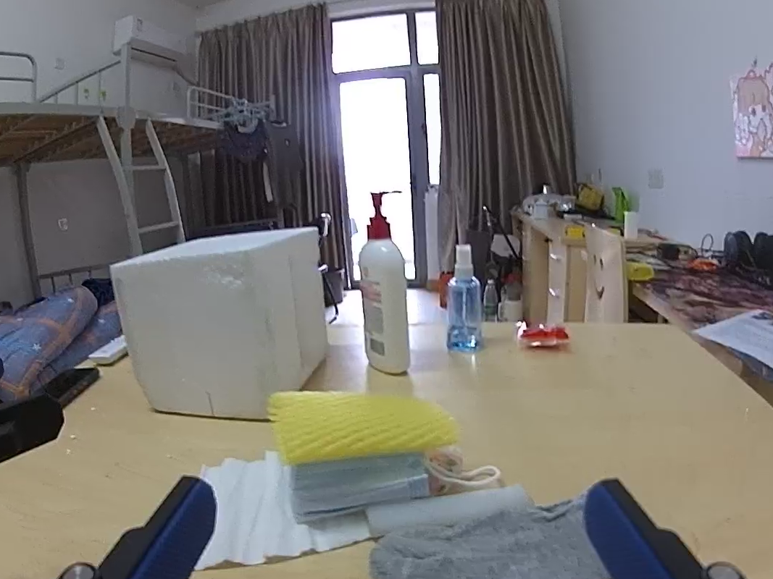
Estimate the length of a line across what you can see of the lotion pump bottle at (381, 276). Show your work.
Real size ≈ 19.6 cm
Edges: (376, 192), (388, 373)
Size in the image = sqrt((388 - 376)^2 + (373 - 192)^2) = 181 px
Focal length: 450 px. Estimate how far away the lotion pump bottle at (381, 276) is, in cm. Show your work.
Depth = focal length * real size / size in the image = 450 * 19.6 / 181 = 48.7 cm
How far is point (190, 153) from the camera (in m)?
3.339
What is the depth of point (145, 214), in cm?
306.5
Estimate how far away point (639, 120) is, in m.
1.831
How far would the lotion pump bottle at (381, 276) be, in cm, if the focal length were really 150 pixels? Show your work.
Depth = focal length * real size / size in the image = 150 * 19.6 / 181 = 16.2 cm
